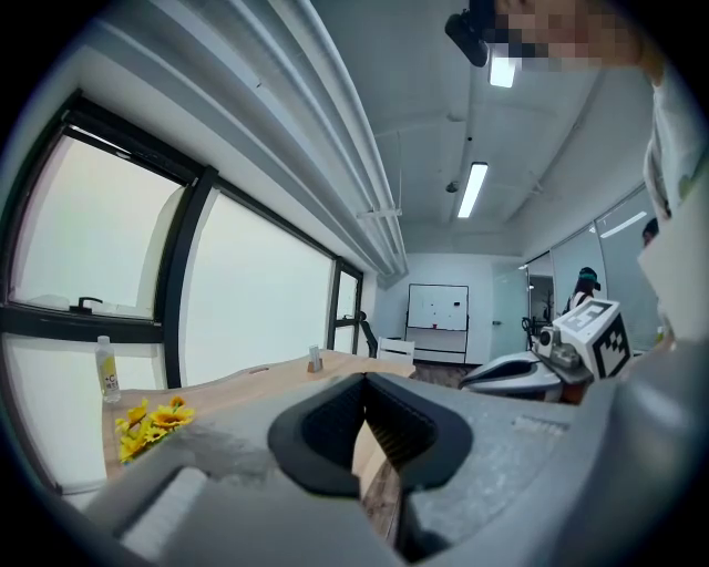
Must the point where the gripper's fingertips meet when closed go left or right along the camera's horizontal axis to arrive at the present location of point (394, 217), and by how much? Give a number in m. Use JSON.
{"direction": "right", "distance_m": 0.343}

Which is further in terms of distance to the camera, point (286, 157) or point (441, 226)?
point (441, 226)

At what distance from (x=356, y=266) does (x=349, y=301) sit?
548 mm

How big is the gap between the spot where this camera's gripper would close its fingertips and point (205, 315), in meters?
1.098

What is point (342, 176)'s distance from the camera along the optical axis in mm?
976

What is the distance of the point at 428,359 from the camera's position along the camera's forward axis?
113.27 inches

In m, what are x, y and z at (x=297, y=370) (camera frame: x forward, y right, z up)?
(0.835, -0.327, -0.468)

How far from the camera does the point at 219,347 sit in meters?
0.833

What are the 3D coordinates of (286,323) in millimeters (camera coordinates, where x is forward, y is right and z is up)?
(1392, -622, -340)

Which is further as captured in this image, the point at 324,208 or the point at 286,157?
the point at 324,208

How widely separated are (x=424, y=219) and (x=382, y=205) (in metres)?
2.495

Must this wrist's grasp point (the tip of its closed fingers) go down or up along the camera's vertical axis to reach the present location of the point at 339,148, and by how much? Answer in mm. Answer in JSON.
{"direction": "up", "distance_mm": 838}

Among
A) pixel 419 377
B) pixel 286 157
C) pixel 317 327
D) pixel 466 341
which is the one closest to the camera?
pixel 286 157

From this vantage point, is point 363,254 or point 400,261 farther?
point 400,261

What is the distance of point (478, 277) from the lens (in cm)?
285.2

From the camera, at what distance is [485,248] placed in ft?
9.474

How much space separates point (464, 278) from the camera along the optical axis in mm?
2931

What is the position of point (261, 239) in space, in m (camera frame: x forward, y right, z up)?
(1.121, -0.703, 0.340)

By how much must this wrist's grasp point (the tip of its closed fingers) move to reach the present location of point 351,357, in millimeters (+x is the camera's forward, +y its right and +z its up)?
(1086, -47, -485)

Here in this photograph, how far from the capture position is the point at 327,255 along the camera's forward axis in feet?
6.298

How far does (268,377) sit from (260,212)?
1.053 meters

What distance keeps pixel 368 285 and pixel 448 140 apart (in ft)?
7.662

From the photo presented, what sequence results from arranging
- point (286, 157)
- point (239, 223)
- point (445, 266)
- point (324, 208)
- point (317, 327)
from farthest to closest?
point (445, 266) → point (317, 327) → point (324, 208) → point (239, 223) → point (286, 157)

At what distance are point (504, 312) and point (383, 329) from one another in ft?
7.907

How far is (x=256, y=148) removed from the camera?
2.130 ft

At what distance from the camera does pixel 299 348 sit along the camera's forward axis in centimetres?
155.0

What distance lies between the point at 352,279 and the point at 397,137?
2025mm
